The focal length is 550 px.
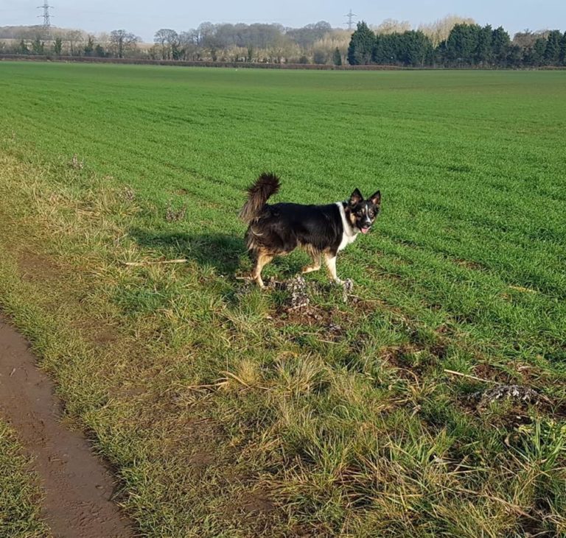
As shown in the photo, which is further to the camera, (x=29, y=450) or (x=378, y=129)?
(x=378, y=129)

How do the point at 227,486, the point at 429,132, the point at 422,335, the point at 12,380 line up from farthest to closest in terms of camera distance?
the point at 429,132, the point at 422,335, the point at 12,380, the point at 227,486

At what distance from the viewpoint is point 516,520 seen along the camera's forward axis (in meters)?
2.96

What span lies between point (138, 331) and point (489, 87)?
2390 inches

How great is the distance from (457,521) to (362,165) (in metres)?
12.9

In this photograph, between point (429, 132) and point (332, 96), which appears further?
point (332, 96)

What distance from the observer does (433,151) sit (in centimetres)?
1758

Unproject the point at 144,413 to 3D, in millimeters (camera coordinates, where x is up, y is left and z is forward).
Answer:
(-1031, 992, 3932)

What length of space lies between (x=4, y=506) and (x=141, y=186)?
971 centimetres

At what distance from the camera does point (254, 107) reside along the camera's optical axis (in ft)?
107

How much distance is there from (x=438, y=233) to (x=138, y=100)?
30160 mm

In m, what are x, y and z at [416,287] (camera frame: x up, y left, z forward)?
(-0.22, -1.56, 6.45)

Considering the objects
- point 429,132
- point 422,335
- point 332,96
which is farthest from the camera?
point 332,96

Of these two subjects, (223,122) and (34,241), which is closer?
(34,241)

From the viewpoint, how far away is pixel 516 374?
449 cm

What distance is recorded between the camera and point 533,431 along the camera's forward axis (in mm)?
3582

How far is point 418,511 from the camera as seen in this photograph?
300cm

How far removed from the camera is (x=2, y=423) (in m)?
3.74

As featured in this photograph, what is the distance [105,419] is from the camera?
380cm

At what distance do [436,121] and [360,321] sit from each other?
23883 millimetres

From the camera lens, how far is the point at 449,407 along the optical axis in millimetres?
3986

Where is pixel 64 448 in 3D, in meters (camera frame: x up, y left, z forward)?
(-1.15, 1.40, 3.54)

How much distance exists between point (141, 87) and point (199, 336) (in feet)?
156
